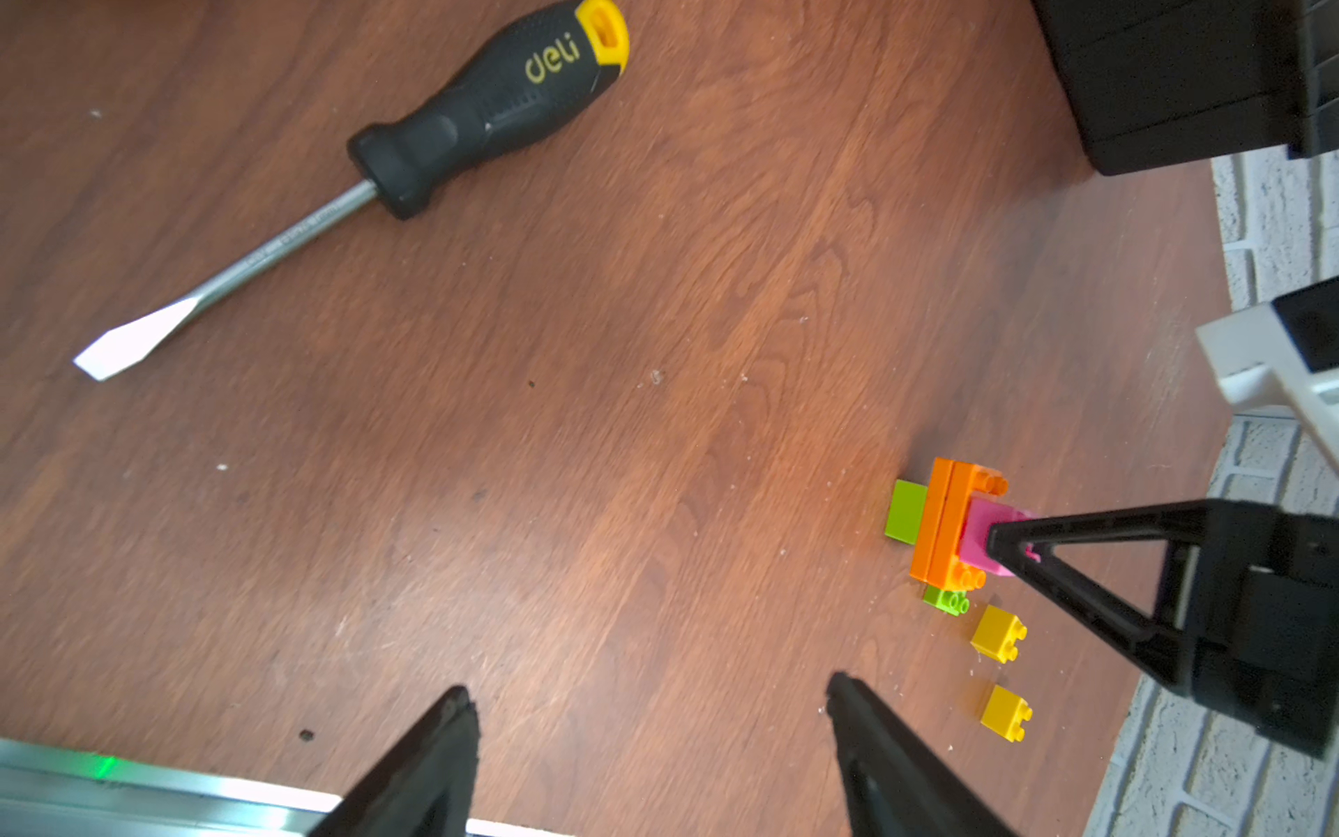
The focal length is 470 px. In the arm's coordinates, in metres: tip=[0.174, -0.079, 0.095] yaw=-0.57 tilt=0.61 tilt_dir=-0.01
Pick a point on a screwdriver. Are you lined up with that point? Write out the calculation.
Screwdriver: at (555, 56)
Where the gripper would land if lowered straight down: (533, 534)
Gap right in the picture ≈ 0.006 m
Gap up in the picture ≈ 0.141 m
Picture right, in the arm's axes = (cos(yaw), sin(yaw)) = (cos(-0.57), sin(-0.57)) = (0.842, -0.540)
Picture up, in the arm's axes = (-sin(yaw), cos(yaw)) = (0.540, 0.842)
Move = gap right * picture right + gap up * picture up = 0.006 * (0.842, -0.540) + 0.141 * (0.540, 0.842) = (0.081, 0.115) m
Goal = tip + move = (0.174, -0.079) + (0.081, 0.115) = (0.255, 0.036) m
Length of the move = sqrt(0.081^2 + 0.115^2) = 0.141 m
Lined up (within 0.02 m)? 0.141 >= 0.02, so no
